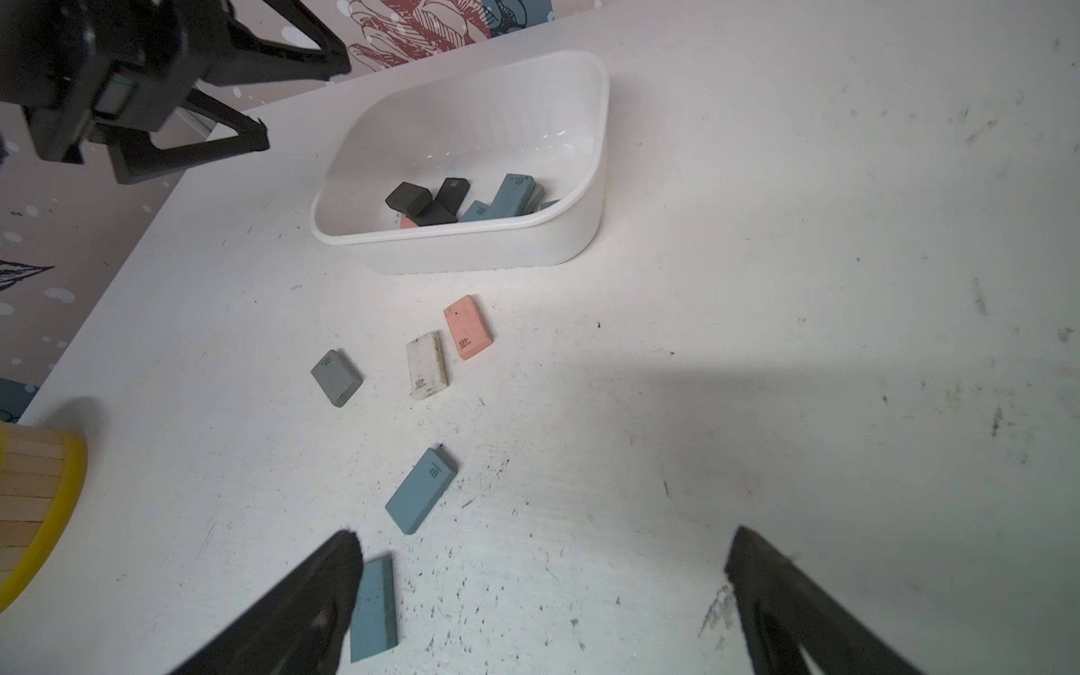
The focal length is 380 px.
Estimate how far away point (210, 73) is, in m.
0.149
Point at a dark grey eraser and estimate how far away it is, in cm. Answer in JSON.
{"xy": [335, 376], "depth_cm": 30.8}
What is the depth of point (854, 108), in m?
0.274
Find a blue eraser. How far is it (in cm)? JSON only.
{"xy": [425, 484], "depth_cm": 24.5}
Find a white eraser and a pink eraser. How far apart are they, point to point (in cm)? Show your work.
White eraser: at (425, 352), depth ≈ 28.9 cm
Pink eraser: at (470, 336), depth ≈ 28.3 cm
Gap across the image ≈ 3.8 cm
Depth gap = 28.9 - 28.3 = 0.6 cm
Straight-line distance = √(gap across the image² + depth gap²) = √(3.8² + 0.6²) = 3.8 cm
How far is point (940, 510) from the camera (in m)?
0.173
